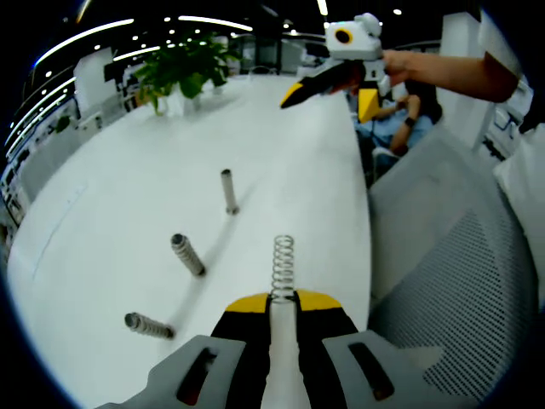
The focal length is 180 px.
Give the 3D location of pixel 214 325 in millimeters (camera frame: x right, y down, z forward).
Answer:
(-57, 104, 129)

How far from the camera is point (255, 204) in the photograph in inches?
9.08

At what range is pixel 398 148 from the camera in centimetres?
72.8

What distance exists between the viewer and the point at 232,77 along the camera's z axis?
123.7cm

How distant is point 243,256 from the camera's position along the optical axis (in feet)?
0.595

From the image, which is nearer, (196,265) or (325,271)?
(196,265)

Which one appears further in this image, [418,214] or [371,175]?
[371,175]

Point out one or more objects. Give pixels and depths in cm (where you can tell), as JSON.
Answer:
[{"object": "spring", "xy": [283, 266]}, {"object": "bare pin", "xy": [228, 190], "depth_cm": 19.2}, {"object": "mesh chair", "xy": [450, 281]}]

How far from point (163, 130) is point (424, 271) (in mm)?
624

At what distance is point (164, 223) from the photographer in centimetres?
20.0

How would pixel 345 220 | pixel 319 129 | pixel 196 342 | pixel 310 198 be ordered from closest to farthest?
pixel 196 342, pixel 345 220, pixel 310 198, pixel 319 129

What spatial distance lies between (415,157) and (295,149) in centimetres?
21.8

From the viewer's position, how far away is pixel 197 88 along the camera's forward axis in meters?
0.422

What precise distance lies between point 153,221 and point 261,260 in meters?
0.156

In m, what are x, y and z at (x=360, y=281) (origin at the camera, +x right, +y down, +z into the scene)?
(0.086, 0.076, 0.165)

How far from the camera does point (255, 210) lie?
22.4cm

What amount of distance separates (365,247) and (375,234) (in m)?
0.046

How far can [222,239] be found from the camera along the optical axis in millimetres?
193
